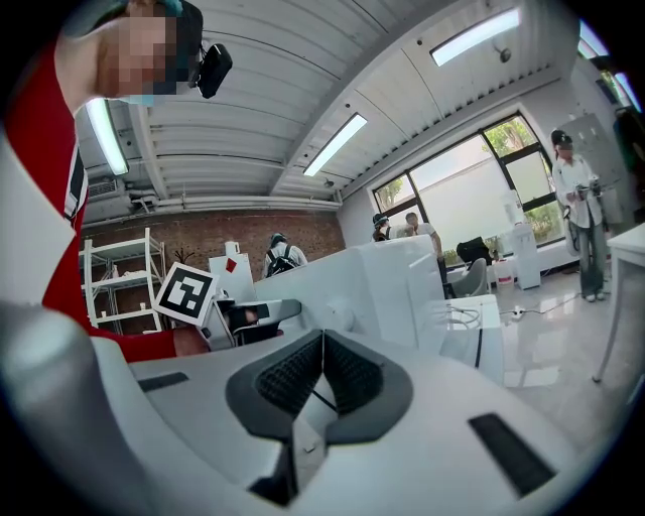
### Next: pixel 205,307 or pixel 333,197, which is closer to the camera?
pixel 205,307

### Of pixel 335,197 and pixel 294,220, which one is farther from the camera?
pixel 335,197

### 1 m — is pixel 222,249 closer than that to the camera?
no

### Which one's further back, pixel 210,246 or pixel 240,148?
pixel 210,246

